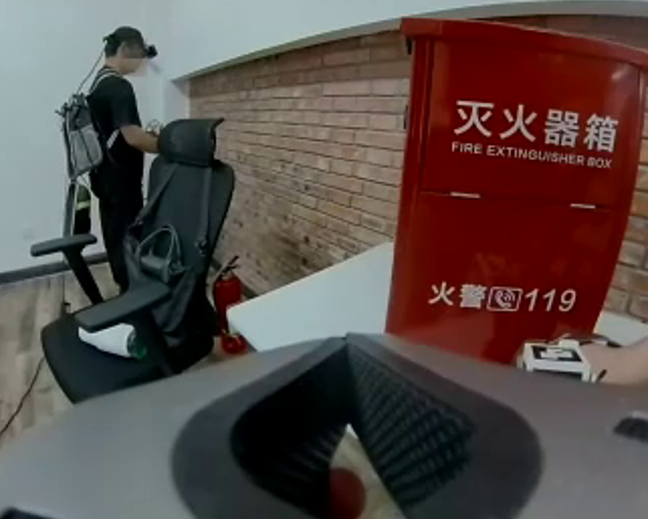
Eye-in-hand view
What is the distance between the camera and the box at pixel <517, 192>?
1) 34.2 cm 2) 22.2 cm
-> 1)
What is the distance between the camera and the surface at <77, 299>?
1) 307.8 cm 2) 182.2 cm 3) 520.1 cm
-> 2)
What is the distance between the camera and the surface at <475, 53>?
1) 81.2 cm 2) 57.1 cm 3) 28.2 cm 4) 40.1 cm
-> 3)
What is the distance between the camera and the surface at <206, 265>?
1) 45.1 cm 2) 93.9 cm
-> 2)
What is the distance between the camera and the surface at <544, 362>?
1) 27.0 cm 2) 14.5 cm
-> 1)
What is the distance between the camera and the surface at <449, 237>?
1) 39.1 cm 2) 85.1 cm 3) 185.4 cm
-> 1)
